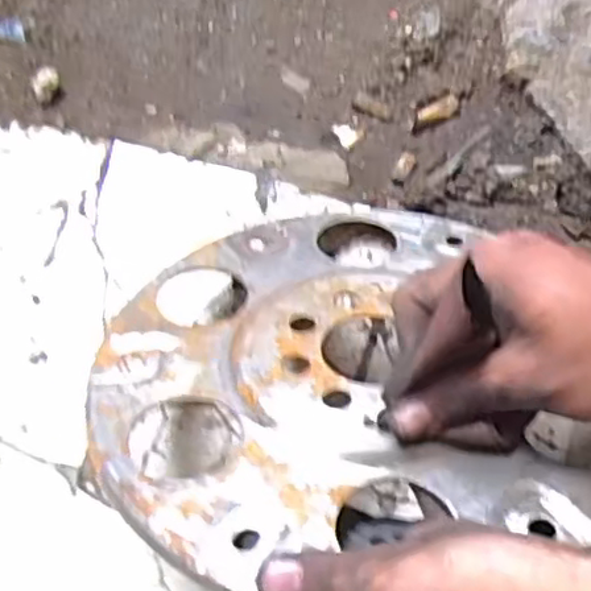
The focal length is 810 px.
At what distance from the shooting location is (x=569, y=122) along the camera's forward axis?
50.3 cm

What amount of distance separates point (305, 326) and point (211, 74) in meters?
0.240

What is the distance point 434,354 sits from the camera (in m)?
0.327

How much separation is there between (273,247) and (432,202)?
0.109m

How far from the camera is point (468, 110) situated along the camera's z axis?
53.3 cm

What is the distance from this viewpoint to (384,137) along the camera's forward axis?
53.0cm

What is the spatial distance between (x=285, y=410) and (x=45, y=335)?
19.3 centimetres

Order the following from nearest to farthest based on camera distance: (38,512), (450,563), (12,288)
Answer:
(450,563)
(38,512)
(12,288)

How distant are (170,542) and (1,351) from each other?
219 mm

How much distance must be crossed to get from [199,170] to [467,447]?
27.1 centimetres

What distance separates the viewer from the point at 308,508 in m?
0.318

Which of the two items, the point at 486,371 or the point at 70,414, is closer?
the point at 486,371

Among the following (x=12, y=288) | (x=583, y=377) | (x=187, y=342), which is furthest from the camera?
(x=12, y=288)

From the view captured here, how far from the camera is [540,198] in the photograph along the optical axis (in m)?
0.502

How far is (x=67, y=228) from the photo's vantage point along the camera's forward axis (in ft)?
1.691

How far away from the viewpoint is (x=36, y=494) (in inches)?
17.58

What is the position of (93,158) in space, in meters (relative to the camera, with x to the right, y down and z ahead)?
(-0.133, -0.090, 0.537)

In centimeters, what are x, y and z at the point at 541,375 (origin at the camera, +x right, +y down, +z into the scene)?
(9.6, 3.1, 31.1)

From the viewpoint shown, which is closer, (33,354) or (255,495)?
(255,495)

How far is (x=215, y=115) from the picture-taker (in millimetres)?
547

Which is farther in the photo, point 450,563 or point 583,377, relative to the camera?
point 583,377

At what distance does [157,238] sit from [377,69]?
192mm

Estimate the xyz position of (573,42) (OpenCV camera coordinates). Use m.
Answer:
(0.181, -0.165, 0.516)
